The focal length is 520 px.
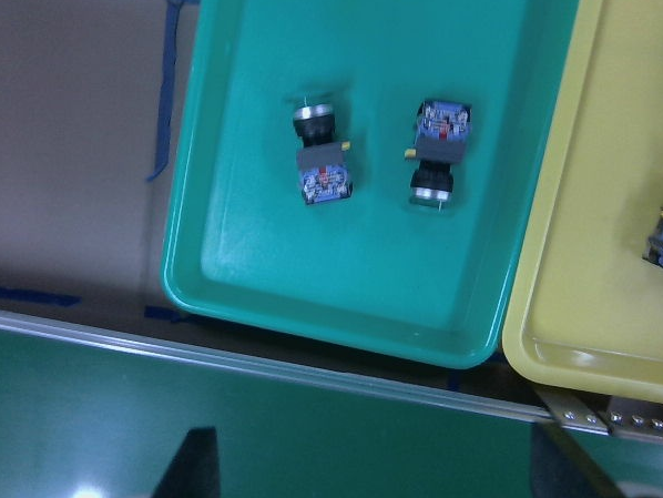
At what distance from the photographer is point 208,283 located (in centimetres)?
39.4

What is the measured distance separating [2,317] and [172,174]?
6.02 inches

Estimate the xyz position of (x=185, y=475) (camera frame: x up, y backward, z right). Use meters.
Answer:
(-0.052, -0.119, -0.034)

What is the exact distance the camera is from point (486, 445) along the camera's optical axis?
13.42 inches

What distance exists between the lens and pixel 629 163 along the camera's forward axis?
371 millimetres

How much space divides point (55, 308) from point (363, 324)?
23.9 centimetres

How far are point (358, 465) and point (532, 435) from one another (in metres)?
0.228

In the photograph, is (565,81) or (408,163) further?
(408,163)

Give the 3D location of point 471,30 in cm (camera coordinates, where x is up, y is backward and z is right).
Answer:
(15.3, -36.0, 9.8)

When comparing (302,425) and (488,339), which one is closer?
(302,425)

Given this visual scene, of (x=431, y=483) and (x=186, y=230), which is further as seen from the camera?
(x=186, y=230)

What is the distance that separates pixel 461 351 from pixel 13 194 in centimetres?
35.9

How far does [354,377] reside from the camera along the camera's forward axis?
14.02 inches

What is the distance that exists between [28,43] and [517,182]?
36.6cm

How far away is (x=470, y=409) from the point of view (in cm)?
33.8

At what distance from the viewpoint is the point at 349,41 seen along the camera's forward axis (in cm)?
36.5

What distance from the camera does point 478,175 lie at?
1.236ft

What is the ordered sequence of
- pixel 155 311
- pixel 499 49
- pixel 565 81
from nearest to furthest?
1. pixel 565 81
2. pixel 499 49
3. pixel 155 311

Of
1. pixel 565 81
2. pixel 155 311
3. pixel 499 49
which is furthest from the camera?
pixel 155 311

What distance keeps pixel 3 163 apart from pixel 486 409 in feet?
1.292

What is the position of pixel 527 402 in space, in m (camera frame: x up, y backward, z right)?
(-0.115, -0.385, 0.146)

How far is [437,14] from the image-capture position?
0.359 meters

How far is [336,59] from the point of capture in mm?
367
